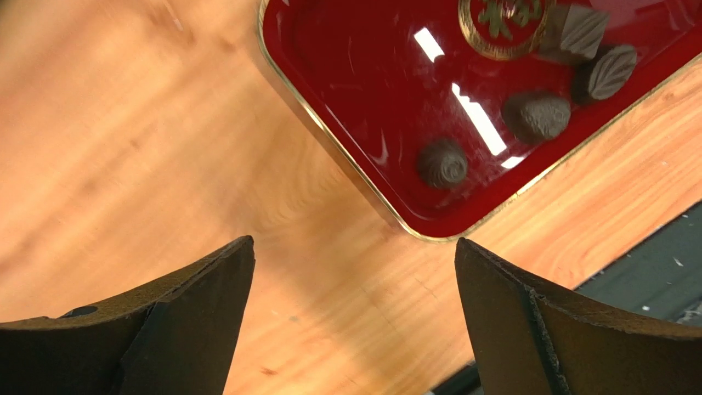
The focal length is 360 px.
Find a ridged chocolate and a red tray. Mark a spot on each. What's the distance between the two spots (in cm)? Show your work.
Ridged chocolate: at (603, 74), depth ~ 19.1 cm
Red tray: at (391, 81), depth ~ 19.9 cm
Difference in the image plane ~ 11.4 cm
Depth difference = 19.9 - 19.1 = 0.8 cm
Straight-line distance = sqrt(difference in the image plane**2 + depth difference**2) = sqrt(11.4**2 + 0.8**2) = 11.4 cm
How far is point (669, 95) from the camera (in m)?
0.214
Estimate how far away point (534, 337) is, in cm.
8.1
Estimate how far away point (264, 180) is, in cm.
21.1
